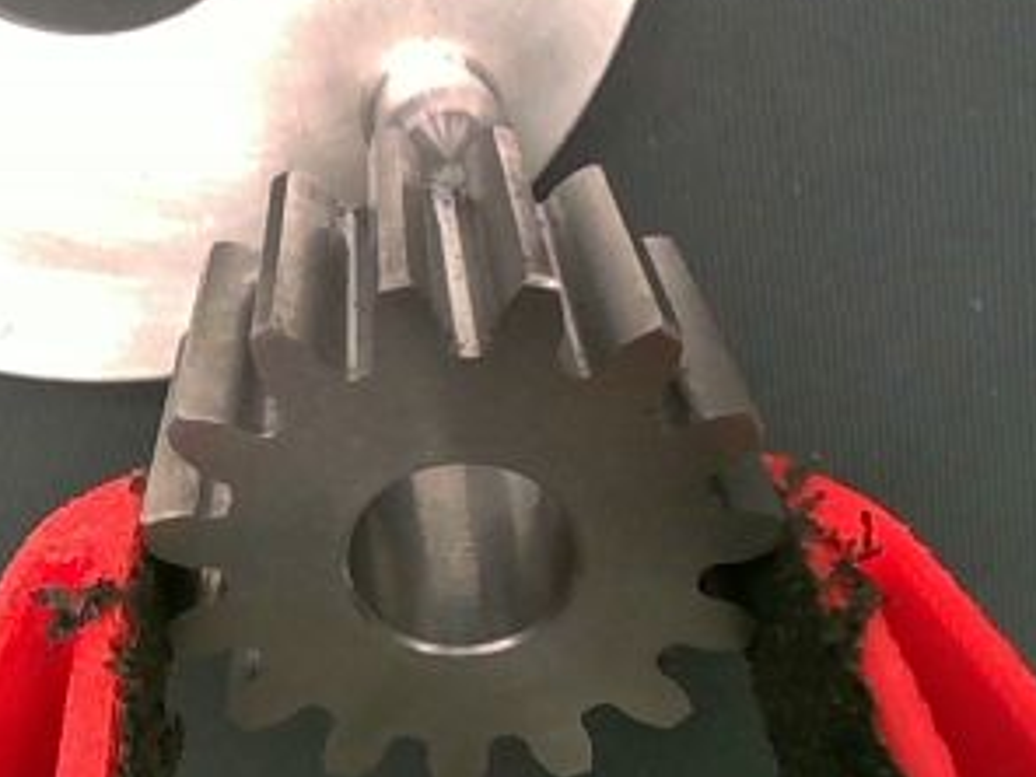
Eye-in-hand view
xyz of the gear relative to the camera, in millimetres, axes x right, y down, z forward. 8, 26, 94
